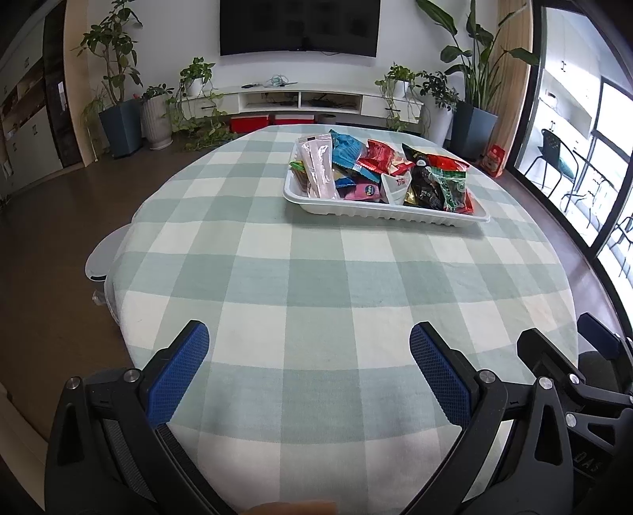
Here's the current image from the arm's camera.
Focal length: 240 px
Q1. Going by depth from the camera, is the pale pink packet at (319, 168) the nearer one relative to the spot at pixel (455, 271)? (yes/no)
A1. No

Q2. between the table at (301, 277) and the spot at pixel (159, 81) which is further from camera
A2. spot at pixel (159, 81)

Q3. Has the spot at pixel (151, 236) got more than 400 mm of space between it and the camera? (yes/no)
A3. No

